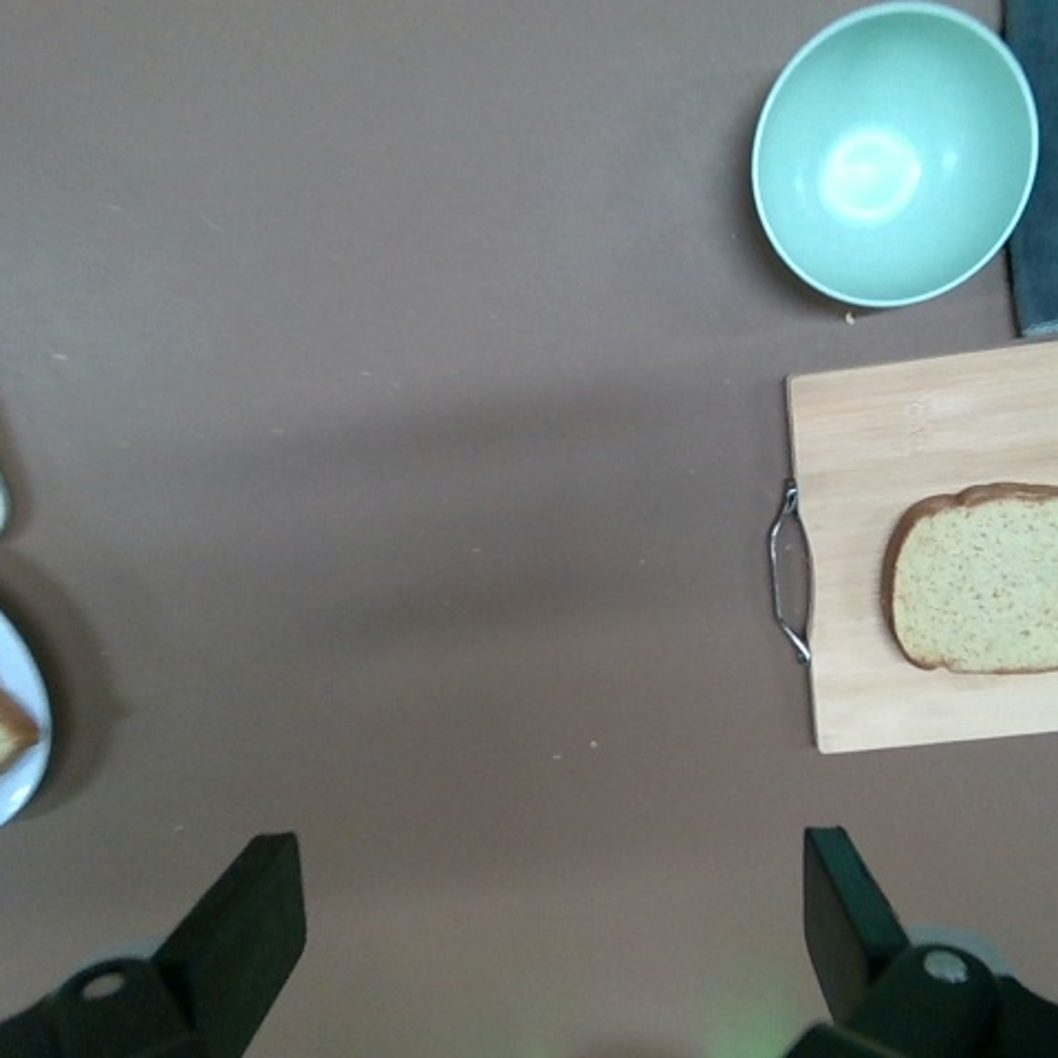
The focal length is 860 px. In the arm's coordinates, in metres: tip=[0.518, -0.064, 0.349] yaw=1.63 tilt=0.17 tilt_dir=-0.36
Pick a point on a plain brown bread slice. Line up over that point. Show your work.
Plain brown bread slice: pixel (1019, 571)
Going straight down, the gripper lands at: (628, 472)
Gap right in the image: about 0.226 m
Gap up in the image: about -0.055 m
Image right, in the arm's axes = (cos(yaw), sin(yaw)) = (cos(1.63), sin(1.63)) = (-0.059, 0.998)
Image up, in the arm's axes = (-sin(yaw), cos(yaw)) = (-0.998, -0.059)
Move = gap right * image right + gap up * image up = 0.226 * (-0.059, 0.998) + (-0.055) * (-0.998, -0.059) = (0.042, 0.229) m
Target = tip + move = (0.518, -0.064) + (0.042, 0.229) = (0.560, 0.165) m
Distance to move = sqrt(0.042^2 + 0.229^2) = 0.233 m
Lined up to begin with (within 0.02 m)? 0.233 >= 0.02, so no
